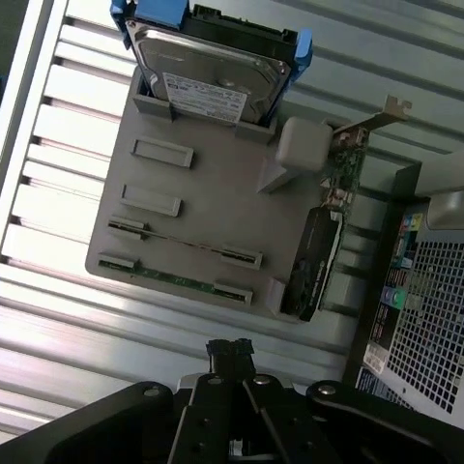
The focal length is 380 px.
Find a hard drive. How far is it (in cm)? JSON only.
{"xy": [222, 68], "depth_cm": 23.6}
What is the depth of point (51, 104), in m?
0.369
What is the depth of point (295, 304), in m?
0.314
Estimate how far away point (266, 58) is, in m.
0.219
